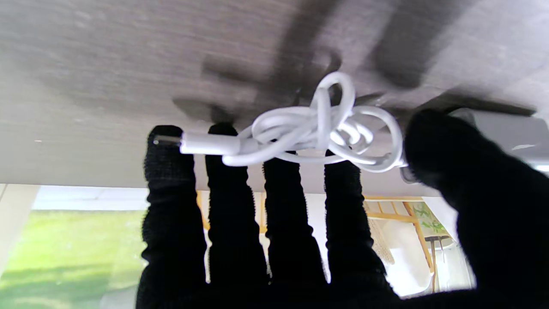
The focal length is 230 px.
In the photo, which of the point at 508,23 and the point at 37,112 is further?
the point at 37,112

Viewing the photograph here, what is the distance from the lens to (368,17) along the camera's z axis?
6.1 cm

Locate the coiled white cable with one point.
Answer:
(318, 128)

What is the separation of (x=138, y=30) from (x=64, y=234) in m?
0.38

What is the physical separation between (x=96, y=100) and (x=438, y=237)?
65.5 centimetres

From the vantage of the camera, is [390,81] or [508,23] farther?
[390,81]

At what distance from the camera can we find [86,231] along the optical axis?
321mm

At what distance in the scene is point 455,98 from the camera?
10.1cm

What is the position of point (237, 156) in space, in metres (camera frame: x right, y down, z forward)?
(-0.014, 0.001, 0.077)

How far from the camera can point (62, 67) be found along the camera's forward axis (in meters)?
0.08

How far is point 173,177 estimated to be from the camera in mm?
82

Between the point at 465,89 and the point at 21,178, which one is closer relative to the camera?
the point at 465,89

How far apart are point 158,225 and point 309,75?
0.07 m

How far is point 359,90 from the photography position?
94mm

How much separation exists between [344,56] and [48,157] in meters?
0.22

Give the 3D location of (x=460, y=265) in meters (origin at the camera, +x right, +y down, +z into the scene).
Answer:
(0.419, 0.263, 0.537)

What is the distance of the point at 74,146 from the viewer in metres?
0.15

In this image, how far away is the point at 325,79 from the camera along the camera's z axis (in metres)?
0.08
